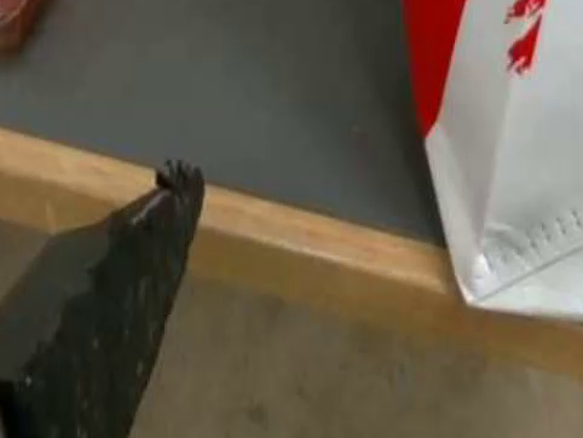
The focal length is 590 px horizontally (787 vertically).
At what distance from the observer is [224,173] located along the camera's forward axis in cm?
23.4

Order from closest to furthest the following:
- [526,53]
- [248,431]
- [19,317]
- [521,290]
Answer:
[19,317]
[526,53]
[521,290]
[248,431]

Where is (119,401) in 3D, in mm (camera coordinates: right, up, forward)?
(-27, -22, 103)

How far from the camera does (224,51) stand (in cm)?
27.6

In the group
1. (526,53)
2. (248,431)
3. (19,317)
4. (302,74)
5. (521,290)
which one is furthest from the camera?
(248,431)

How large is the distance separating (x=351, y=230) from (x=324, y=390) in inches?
32.31

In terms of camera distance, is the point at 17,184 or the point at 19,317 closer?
the point at 19,317

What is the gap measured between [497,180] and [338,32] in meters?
0.139

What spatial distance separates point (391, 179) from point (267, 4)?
4.37 inches

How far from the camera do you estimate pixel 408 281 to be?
20.2 cm

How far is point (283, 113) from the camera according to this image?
25.3 centimetres

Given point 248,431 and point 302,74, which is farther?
point 248,431

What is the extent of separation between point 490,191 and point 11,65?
0.656 ft

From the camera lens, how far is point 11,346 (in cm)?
8.9

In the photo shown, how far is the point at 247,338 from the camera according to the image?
1.053 m

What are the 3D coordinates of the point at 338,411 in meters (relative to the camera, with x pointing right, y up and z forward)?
(0.080, -0.238, 0.985)

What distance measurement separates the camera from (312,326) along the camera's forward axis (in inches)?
42.13

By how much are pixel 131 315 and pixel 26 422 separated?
0.025m

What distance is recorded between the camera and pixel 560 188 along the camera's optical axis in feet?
0.527

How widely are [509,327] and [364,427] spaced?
80.9cm

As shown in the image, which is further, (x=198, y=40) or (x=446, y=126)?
(x=198, y=40)

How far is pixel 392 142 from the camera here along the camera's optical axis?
0.240m

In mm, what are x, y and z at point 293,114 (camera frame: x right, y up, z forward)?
(2, 33, 253)
